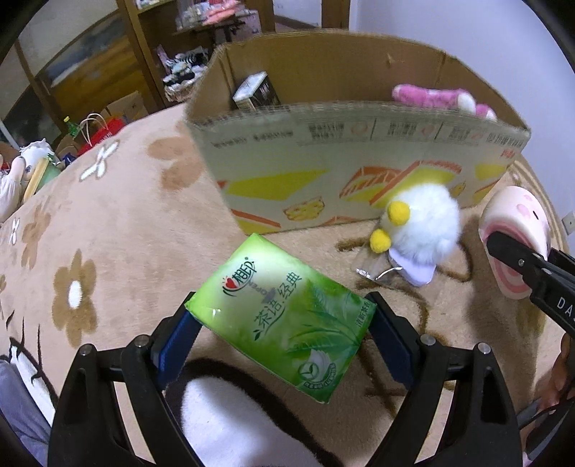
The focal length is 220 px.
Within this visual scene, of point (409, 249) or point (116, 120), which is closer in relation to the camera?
point (409, 249)

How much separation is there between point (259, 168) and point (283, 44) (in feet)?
0.474

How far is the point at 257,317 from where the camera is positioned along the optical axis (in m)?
0.085

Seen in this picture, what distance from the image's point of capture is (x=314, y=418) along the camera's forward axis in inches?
4.46

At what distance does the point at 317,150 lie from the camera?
0.323ft

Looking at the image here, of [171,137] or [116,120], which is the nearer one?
[171,137]

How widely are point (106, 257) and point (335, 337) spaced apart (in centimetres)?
22.7

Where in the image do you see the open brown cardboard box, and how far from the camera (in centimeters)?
(359,180), 12.3 centimeters

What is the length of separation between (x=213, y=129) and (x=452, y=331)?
0.683ft

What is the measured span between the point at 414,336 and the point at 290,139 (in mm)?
98

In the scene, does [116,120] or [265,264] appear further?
[116,120]

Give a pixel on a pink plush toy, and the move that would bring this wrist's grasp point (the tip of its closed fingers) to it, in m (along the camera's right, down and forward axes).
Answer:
[442,99], offset (0.132, -0.148, -0.008)

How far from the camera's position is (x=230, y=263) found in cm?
9.8

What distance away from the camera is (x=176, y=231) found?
0.589 ft

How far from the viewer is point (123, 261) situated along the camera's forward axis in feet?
0.561

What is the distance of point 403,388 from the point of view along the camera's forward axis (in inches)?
4.55

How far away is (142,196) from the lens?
7.95 inches

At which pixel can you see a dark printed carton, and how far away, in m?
(257, 92), 0.159 m

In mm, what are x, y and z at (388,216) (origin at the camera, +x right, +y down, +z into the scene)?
(64, -11, 125)

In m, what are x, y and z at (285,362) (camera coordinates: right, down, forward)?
(0.000, 0.049, 0.075)

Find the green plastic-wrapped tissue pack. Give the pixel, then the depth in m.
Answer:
(284, 313), 0.086 m
